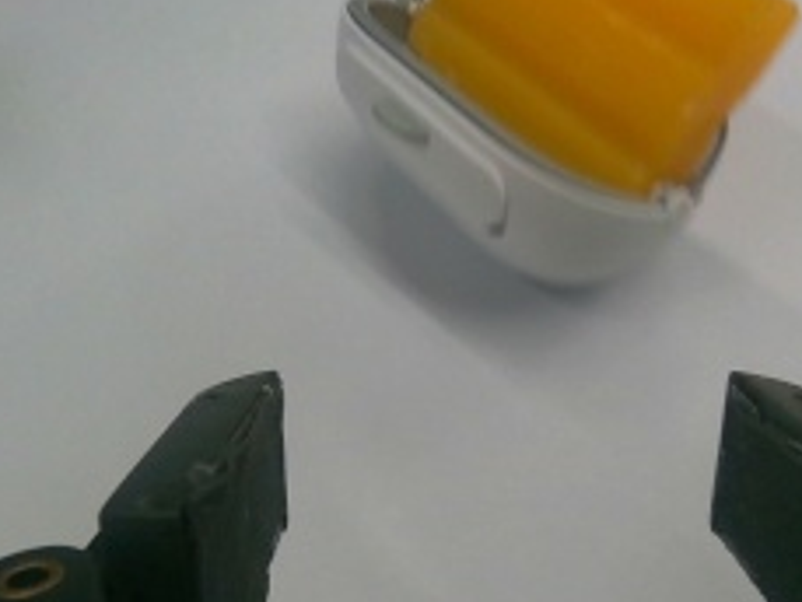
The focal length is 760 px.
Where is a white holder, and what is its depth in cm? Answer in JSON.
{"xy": [520, 183], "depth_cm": 20.6}
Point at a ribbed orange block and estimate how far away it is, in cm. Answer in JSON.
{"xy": [607, 54], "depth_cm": 20.8}
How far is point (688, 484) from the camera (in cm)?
21.7
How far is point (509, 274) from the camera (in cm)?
25.6
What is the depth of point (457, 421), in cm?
22.8
